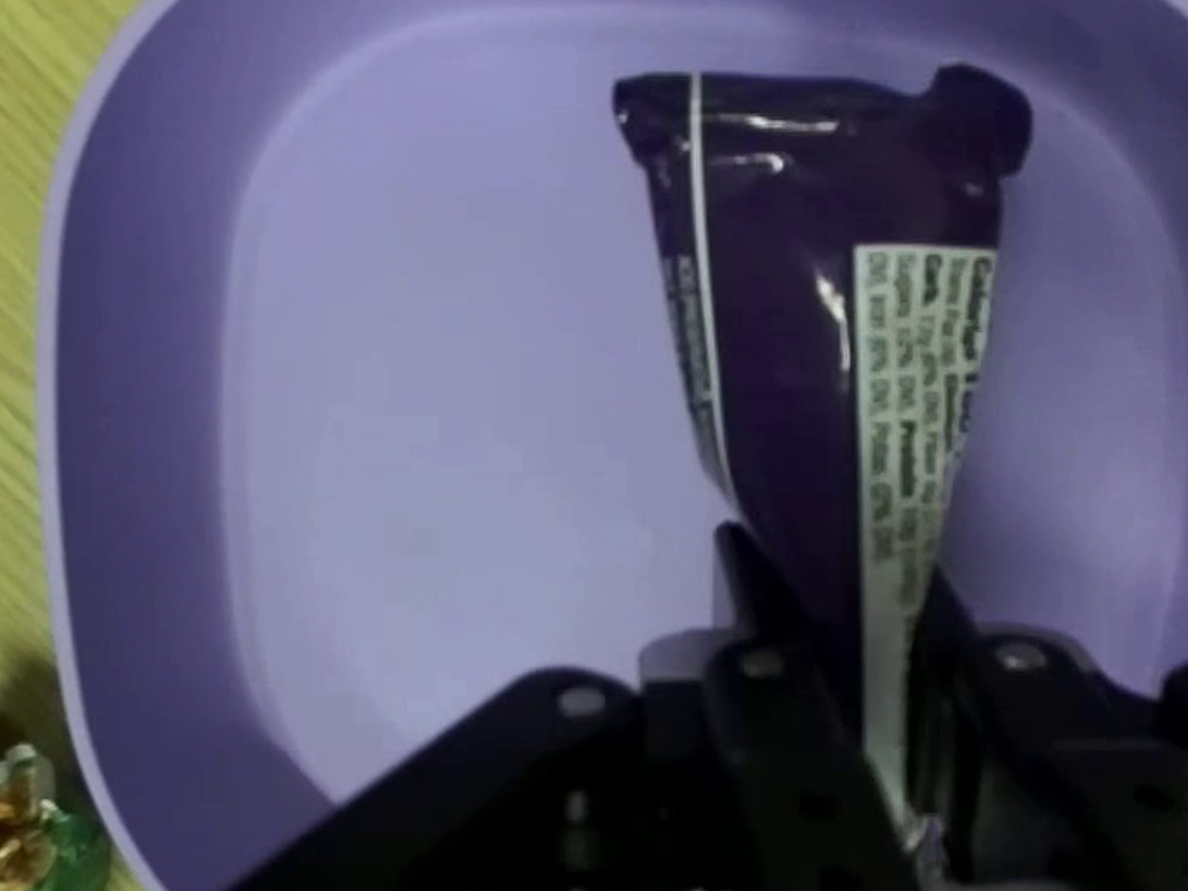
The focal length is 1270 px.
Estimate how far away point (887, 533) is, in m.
0.140
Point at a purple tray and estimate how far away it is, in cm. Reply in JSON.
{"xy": [437, 380], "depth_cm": 21.1}
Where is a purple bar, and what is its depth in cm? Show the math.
Pixel: (840, 380)
Edges: (820, 79), (836, 665)
Span in the image = √((836 - 820)² + (665 - 79)²) = 586 px
Actual span ≈ 6.4 cm
Depth = focal length × actual span / span in the image = 1270 × 6.4 / 586 = 13.9 cm
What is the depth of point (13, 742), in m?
0.257
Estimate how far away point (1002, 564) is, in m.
0.191
